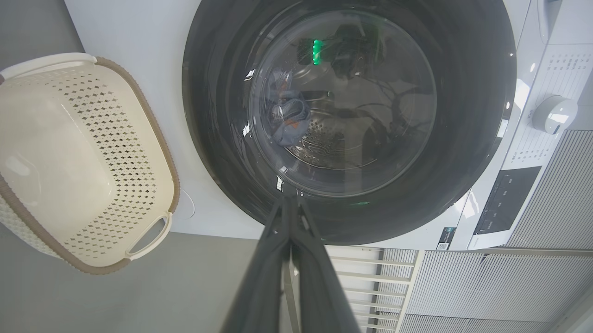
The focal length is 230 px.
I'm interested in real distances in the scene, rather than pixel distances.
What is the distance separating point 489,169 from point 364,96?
0.779 ft

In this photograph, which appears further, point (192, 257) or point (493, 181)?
point (192, 257)

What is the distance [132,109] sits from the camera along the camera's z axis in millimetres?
377

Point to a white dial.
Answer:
(553,114)

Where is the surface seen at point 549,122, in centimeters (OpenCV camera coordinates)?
(36.3, -5.5, 30.9)

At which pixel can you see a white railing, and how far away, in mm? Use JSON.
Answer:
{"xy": [371, 278], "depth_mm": 553}

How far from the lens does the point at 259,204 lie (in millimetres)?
417

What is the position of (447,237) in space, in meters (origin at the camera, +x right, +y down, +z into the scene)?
(0.299, 0.154, 0.445)

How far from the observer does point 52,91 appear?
330 mm

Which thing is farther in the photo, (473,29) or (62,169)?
(62,169)

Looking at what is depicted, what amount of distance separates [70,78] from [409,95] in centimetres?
49.4

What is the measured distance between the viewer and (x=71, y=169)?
379mm

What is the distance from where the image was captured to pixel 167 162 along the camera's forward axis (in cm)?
43.7

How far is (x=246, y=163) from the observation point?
0.394m

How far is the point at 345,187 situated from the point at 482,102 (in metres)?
0.234

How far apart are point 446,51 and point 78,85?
20.84 inches

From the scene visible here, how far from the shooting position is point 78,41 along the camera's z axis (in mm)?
377

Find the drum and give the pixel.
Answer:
[320, 138]

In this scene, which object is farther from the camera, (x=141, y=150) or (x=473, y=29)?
(x=141, y=150)

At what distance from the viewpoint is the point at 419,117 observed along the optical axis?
1.122 feet
